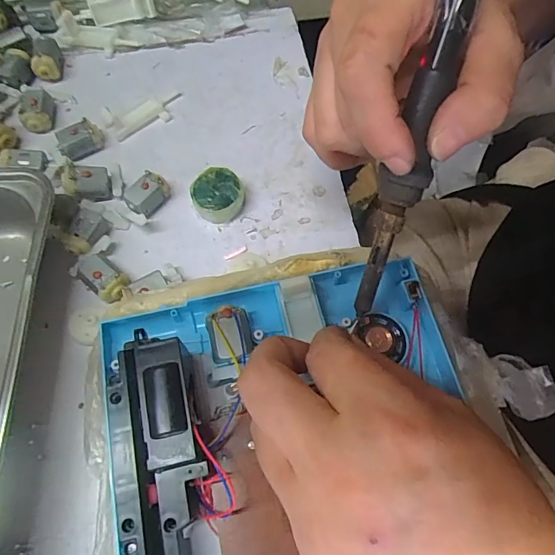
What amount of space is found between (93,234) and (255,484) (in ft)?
0.565

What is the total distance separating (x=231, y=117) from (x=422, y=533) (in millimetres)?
284

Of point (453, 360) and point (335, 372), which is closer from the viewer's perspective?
point (335, 372)

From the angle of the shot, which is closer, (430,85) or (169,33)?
(430,85)

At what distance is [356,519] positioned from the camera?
13.4 cm

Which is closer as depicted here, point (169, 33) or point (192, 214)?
point (192, 214)

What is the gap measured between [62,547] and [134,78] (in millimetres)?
307

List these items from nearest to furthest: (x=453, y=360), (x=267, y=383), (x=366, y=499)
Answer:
(x=366, y=499) < (x=267, y=383) < (x=453, y=360)

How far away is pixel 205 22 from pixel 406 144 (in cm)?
26.5

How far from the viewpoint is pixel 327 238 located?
0.285 metres

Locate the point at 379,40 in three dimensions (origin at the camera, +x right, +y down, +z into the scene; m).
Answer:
(0.036, -0.084, 0.155)

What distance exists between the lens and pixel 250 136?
0.316m

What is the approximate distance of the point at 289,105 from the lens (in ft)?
1.074

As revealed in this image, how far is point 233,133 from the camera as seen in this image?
1.039 ft

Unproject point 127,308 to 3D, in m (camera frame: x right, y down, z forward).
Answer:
(-0.077, 0.016, 0.223)

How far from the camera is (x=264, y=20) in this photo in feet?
1.184

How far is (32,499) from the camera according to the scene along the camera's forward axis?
0.221m

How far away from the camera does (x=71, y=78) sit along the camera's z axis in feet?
1.089

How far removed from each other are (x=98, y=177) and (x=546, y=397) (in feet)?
0.929

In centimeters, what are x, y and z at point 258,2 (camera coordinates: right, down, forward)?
(-1.6, -23.1, 36.5)

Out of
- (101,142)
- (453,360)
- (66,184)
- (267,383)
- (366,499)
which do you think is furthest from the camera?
(101,142)

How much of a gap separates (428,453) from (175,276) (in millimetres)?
178

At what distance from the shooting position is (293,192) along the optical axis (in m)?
0.297
